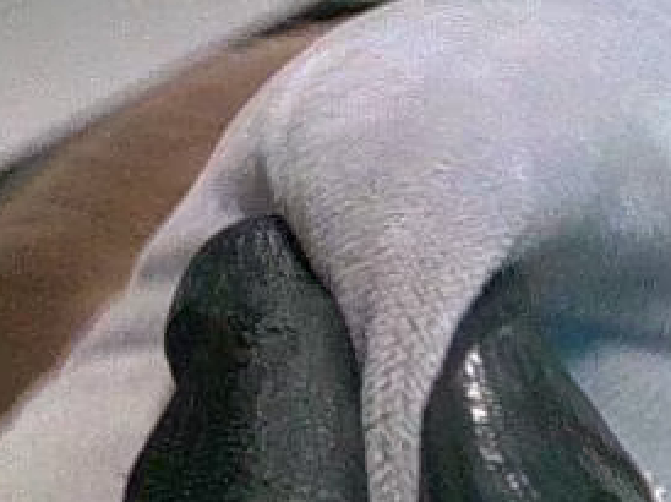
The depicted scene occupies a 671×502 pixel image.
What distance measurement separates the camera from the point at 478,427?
6.6 cm

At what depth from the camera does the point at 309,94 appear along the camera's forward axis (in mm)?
87

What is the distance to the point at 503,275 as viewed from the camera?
75mm

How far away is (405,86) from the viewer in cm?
8.4

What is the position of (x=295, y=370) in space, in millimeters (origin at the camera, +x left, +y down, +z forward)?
(3, 8, 68)

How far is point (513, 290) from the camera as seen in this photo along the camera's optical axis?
0.074m

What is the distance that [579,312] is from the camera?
9.8 cm

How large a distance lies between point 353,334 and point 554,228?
0.020 m

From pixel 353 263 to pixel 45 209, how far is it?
48.7 centimetres

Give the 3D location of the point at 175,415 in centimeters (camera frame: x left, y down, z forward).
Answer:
(1.1, 1.1, 6.9)

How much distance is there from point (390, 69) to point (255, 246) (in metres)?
0.021

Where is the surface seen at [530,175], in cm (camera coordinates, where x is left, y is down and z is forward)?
(-1.5, -0.6, 7.9)

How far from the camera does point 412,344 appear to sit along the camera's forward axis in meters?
0.070

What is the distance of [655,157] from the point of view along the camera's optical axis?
9.8 cm

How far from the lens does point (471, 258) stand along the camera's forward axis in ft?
0.239
